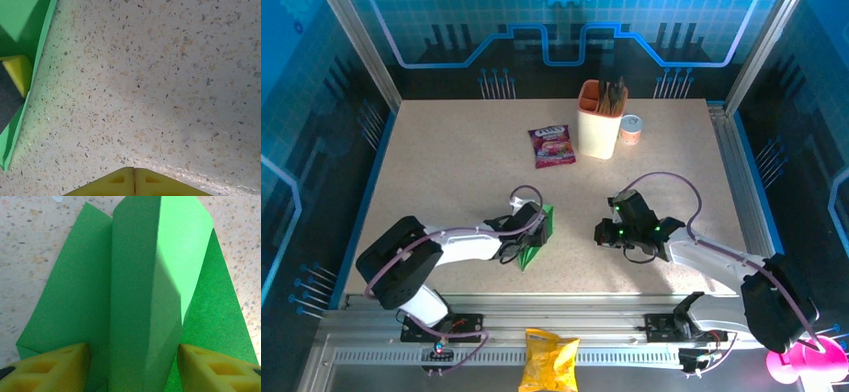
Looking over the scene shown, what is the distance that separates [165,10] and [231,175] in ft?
0.355

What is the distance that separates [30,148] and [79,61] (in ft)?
0.355

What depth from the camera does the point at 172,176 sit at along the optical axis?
156mm

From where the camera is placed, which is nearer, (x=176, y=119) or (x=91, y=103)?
(x=176, y=119)

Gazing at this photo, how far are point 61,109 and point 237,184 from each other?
148 mm

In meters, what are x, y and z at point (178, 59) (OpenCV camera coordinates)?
(0.030, -0.024, 0.149)

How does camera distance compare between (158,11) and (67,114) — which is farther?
(67,114)

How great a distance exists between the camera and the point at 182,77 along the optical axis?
0.148 m

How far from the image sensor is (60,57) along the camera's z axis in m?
0.206

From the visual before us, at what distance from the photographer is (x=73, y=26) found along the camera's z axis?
0.195 metres

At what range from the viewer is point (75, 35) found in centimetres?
19.5

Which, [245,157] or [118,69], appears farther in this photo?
[118,69]

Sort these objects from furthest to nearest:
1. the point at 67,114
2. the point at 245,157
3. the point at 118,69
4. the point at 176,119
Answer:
the point at 67,114
the point at 118,69
the point at 176,119
the point at 245,157

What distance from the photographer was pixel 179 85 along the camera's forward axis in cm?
14.9

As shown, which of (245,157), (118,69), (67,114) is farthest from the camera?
(67,114)

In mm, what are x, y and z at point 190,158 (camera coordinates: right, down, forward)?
(38, 38, 149)

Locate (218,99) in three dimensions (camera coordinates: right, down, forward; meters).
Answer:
(0.051, 0.001, 0.137)

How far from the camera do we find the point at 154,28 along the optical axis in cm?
15.6

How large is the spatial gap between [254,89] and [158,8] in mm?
77

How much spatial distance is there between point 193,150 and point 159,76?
0.052 meters

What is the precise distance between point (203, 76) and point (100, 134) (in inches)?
3.58

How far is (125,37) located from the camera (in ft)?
0.553

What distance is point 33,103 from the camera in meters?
0.230
